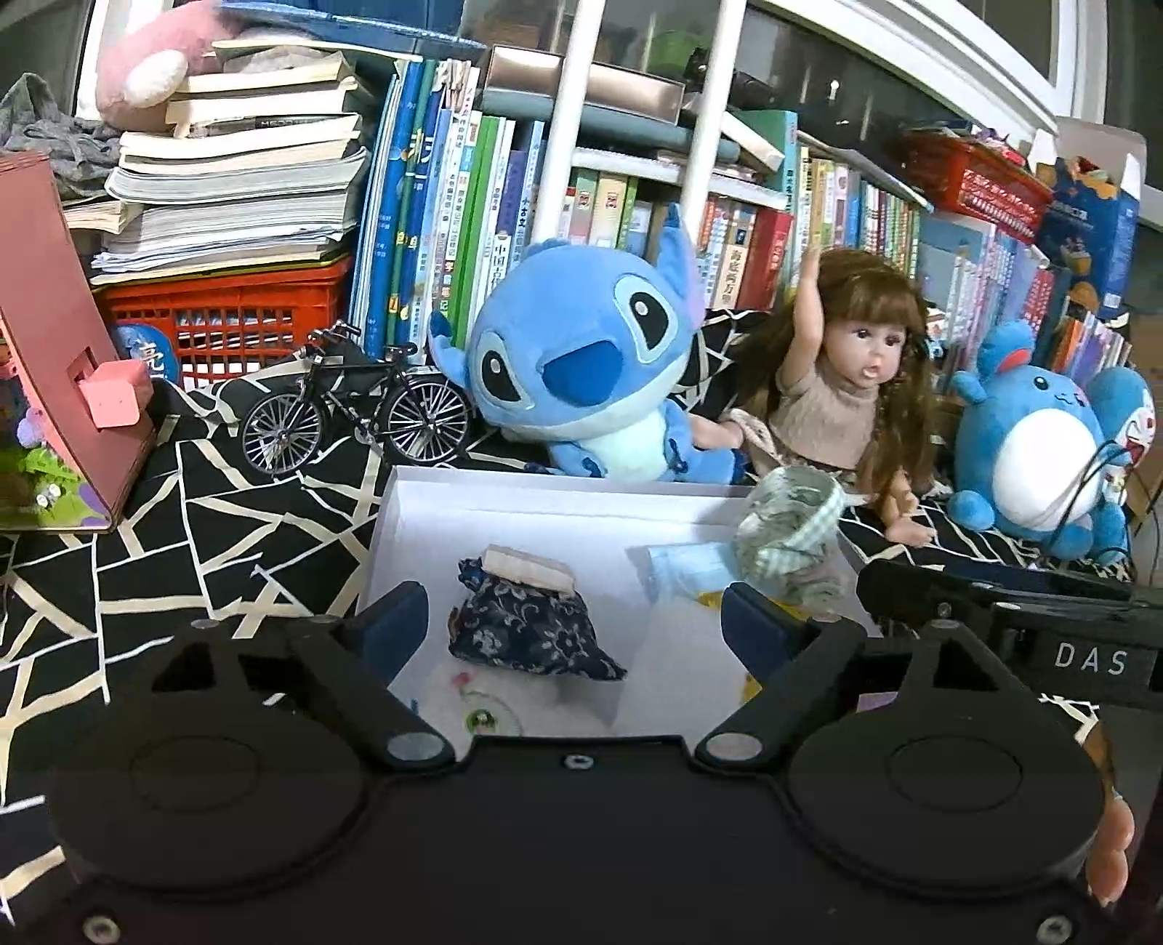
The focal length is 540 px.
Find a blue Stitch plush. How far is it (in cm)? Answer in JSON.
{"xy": [589, 379], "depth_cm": 31.0}
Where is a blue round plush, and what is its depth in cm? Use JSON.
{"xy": [1040, 451], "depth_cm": 39.8}
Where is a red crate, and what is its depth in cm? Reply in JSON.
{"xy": [226, 320], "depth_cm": 33.4}
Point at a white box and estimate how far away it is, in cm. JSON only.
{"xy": [553, 509], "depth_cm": 35.0}
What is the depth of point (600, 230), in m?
0.421
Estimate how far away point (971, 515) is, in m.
0.447
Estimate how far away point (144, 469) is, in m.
0.311
